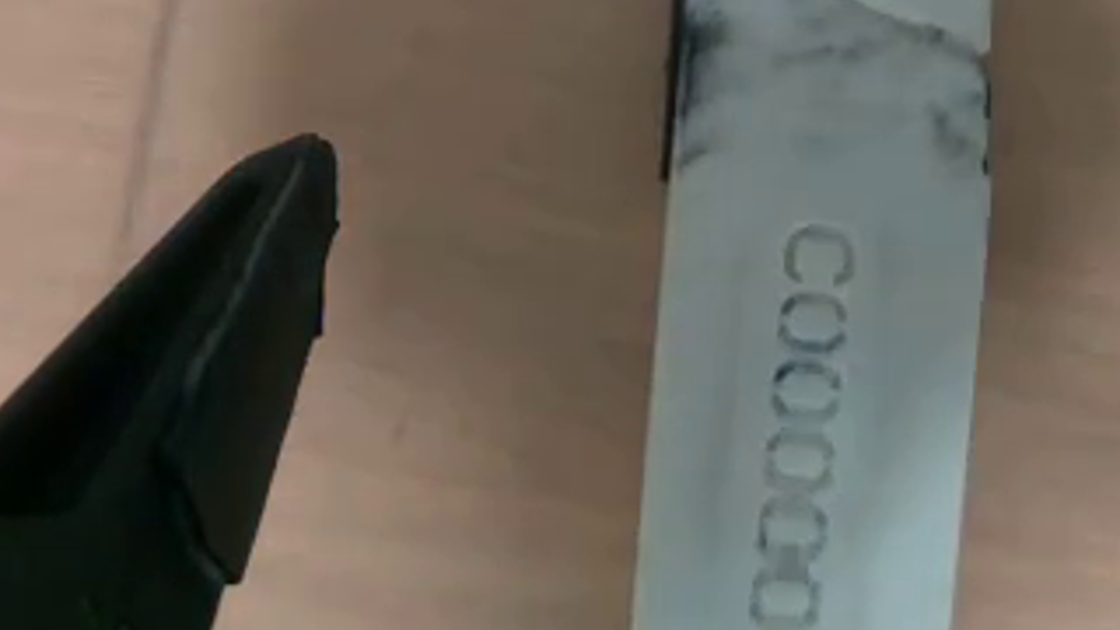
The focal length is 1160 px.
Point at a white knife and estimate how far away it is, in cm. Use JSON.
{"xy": [831, 92], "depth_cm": 15.4}
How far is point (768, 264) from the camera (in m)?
0.15
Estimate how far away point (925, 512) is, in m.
0.15
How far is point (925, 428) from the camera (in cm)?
15.3
